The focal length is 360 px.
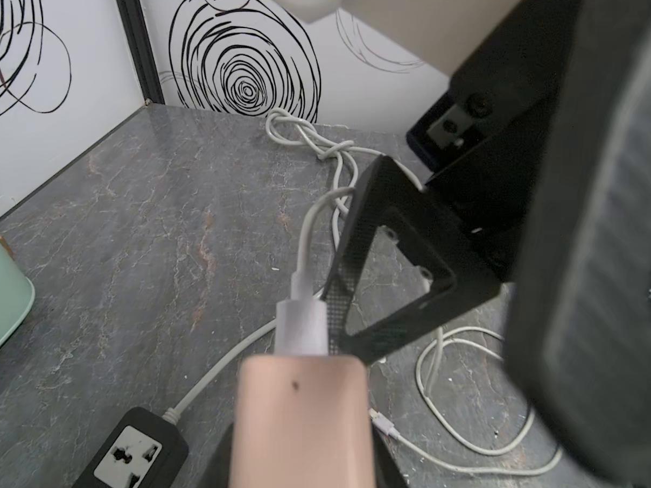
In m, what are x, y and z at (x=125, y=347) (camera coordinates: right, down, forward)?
(-0.194, 0.094, 0.338)

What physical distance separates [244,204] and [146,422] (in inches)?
11.38

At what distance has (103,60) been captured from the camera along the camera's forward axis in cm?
61.0

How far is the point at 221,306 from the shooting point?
376 millimetres

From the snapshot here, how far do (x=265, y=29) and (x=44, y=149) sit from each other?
1.351 feet

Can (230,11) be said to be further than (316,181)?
Yes

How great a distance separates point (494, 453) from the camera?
29.4cm

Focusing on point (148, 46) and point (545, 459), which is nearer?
point (545, 459)

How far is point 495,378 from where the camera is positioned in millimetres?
338

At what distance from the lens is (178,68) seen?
2.326ft

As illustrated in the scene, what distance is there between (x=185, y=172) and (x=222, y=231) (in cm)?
15.0

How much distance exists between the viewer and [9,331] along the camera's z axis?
1.049 feet

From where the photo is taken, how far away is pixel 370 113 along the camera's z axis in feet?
2.236

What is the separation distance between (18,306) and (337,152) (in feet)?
1.438

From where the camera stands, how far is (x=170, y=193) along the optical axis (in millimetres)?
502

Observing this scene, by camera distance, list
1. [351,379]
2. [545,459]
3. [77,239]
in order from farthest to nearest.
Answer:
[77,239] > [545,459] > [351,379]

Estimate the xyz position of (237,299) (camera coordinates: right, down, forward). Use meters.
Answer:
(-0.096, 0.056, 0.383)

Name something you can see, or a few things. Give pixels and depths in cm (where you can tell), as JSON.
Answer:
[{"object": "black power strip", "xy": [120, 477], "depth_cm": 24.0}, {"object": "white USB plug", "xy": [303, 326]}, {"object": "pale-pink adapter", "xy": [300, 426], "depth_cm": 6.7}]
